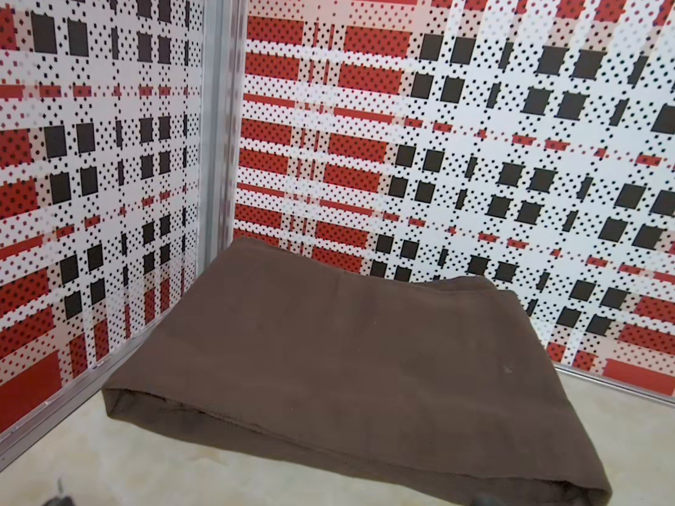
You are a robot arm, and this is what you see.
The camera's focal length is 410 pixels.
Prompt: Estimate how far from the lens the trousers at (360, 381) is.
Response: 33.0 centimetres.

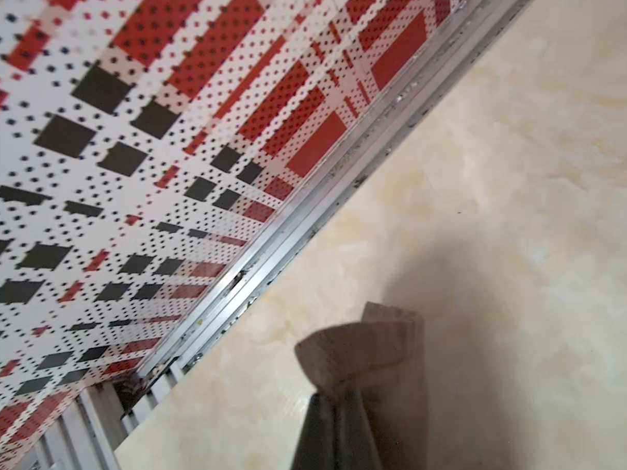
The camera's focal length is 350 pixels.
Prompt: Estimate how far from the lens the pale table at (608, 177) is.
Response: 22.6 centimetres.

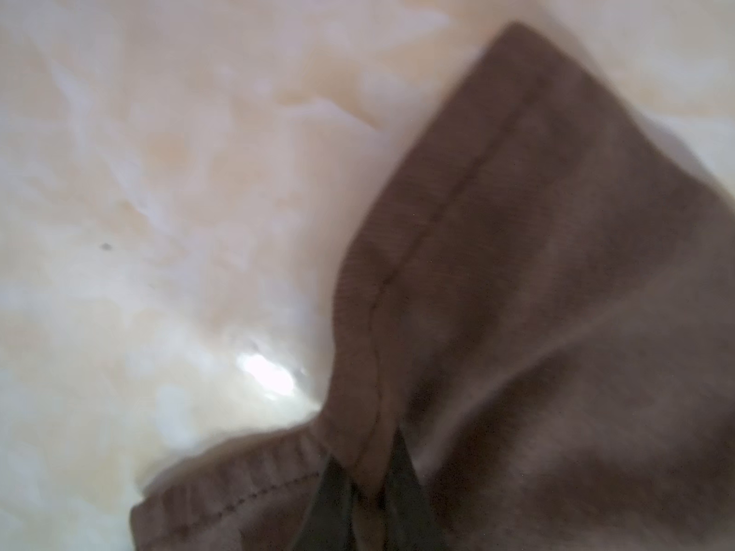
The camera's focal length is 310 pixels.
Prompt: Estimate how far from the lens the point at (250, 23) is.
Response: 7.4 centimetres.

